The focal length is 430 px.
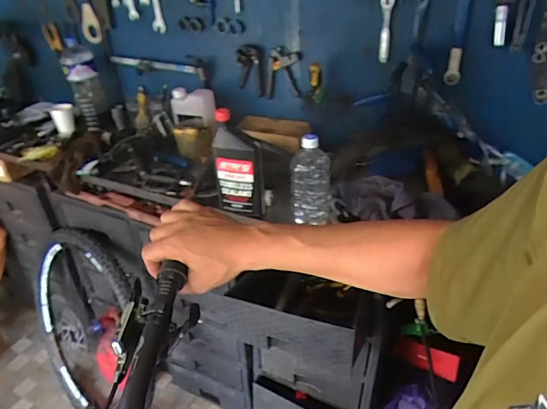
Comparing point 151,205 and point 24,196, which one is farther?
point 24,196

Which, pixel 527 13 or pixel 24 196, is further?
pixel 24 196

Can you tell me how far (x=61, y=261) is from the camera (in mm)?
1525

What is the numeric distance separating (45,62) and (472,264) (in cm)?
175.0

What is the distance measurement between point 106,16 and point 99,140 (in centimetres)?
44.1

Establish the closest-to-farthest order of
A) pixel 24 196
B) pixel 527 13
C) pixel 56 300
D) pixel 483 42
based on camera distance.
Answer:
pixel 527 13 < pixel 483 42 < pixel 24 196 < pixel 56 300

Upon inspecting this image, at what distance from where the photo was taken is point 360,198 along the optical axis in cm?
84.1

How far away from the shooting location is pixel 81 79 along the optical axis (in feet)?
4.623

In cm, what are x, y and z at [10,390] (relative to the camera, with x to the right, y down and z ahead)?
(-99.4, 70.6, 161.5)

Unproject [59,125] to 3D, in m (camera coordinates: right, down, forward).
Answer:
(-0.734, -0.272, 1.463)

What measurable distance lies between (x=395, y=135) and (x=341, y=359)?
0.536 meters

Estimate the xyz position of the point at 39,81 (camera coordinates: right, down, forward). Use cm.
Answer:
(-92.4, -48.8, 168.6)

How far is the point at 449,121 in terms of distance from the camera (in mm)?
994

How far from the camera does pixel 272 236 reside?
49.0 cm

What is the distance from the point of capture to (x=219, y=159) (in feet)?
3.102

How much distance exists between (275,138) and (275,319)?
0.529 metres

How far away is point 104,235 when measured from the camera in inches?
53.63

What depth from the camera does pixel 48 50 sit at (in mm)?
1580

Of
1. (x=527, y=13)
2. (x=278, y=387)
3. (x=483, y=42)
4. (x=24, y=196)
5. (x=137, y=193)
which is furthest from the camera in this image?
(x=24, y=196)

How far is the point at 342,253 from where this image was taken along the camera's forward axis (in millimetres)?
469

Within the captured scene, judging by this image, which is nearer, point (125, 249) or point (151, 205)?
point (151, 205)

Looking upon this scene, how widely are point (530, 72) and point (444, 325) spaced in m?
0.785

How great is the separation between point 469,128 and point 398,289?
0.698m
